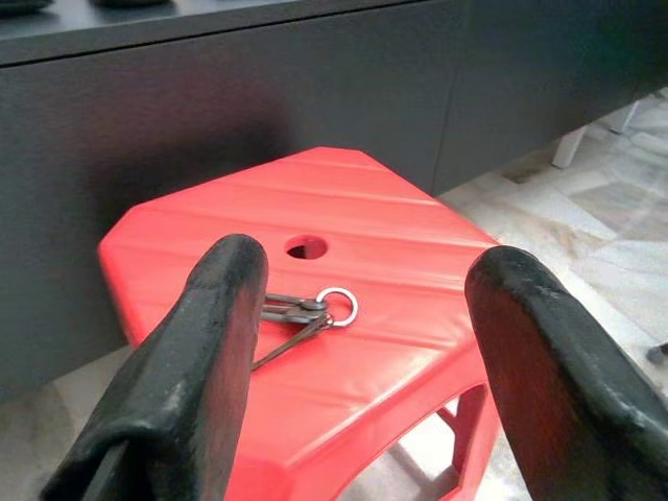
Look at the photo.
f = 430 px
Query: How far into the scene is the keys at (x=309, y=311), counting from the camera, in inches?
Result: 10.8
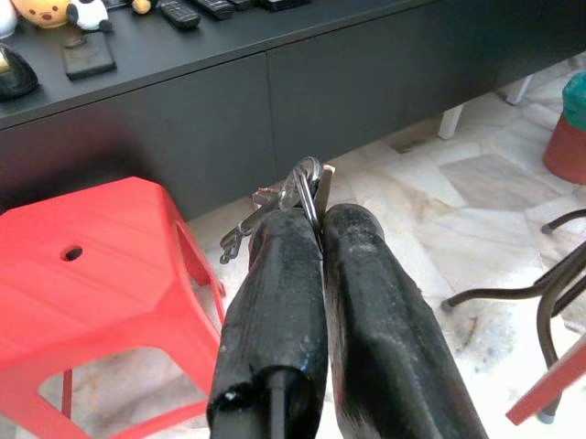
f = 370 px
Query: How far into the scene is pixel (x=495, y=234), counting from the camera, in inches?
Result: 42.4
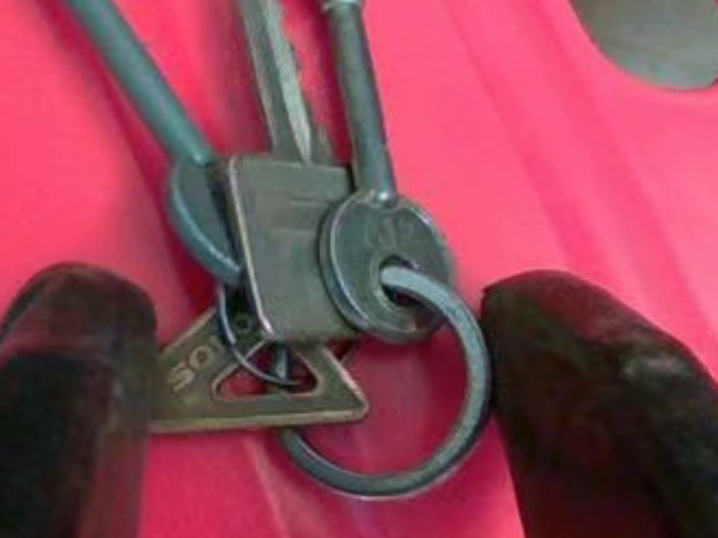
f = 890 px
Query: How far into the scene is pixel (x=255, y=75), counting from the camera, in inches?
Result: 4.4
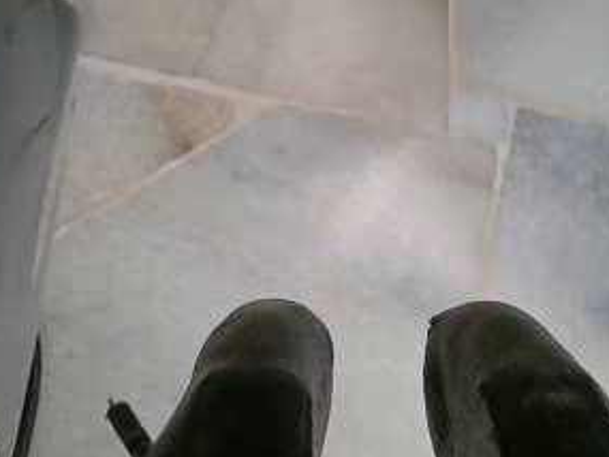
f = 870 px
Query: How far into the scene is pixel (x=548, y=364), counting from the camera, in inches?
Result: 3.0
